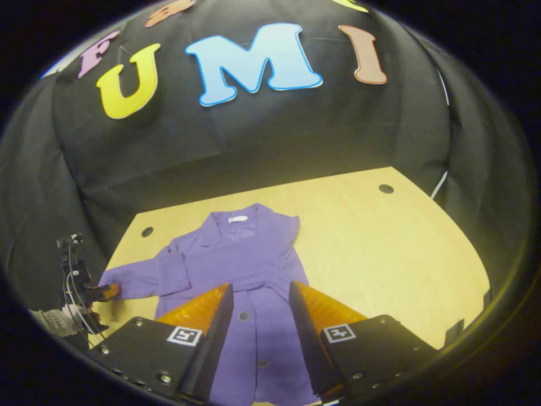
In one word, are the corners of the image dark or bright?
Dark
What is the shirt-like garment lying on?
A wooden table
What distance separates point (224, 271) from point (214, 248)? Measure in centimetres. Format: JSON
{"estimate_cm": 9.0}
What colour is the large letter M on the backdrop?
The letter M is light blue.
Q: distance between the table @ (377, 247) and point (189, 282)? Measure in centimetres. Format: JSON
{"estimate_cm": 44.8}
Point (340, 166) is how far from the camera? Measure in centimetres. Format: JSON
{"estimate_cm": 63.7}
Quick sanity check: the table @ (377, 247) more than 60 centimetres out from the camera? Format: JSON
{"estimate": false}
